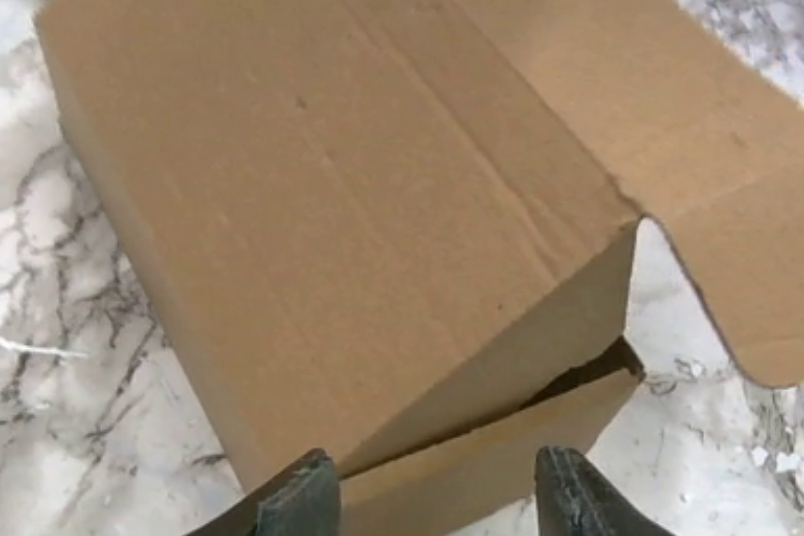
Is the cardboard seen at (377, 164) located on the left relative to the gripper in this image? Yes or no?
Yes
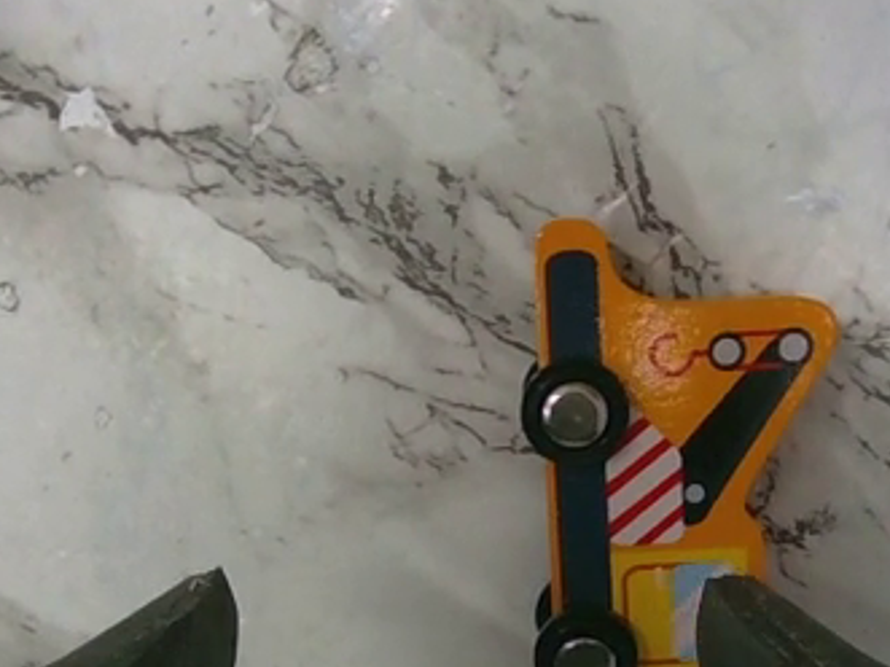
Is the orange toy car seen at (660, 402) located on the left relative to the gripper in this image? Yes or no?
No
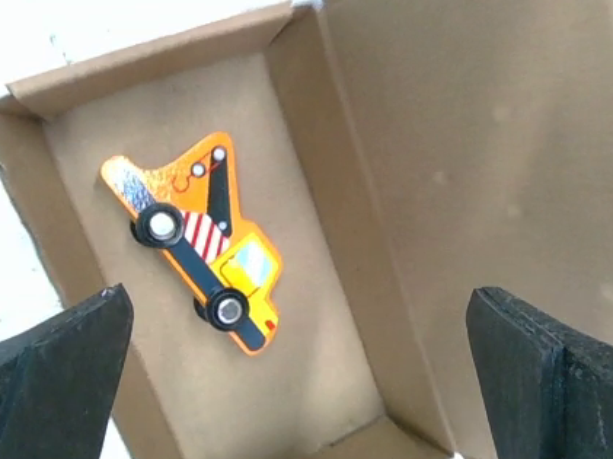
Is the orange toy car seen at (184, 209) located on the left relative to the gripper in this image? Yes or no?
Yes
